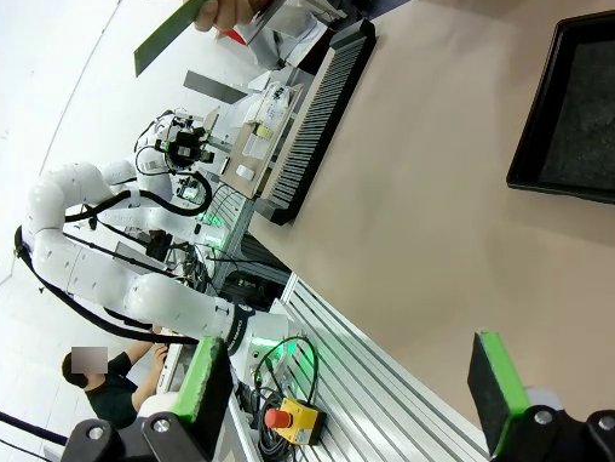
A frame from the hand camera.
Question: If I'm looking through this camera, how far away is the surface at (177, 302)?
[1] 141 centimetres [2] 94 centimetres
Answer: 2

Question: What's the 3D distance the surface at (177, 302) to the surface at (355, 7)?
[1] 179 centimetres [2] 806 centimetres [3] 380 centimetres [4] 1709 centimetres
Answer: 3

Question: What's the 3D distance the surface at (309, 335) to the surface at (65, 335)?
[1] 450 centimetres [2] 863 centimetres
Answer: 1

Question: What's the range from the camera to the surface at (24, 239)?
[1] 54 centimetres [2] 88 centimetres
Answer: 2

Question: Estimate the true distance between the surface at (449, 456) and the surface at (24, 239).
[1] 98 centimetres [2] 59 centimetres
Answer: 1

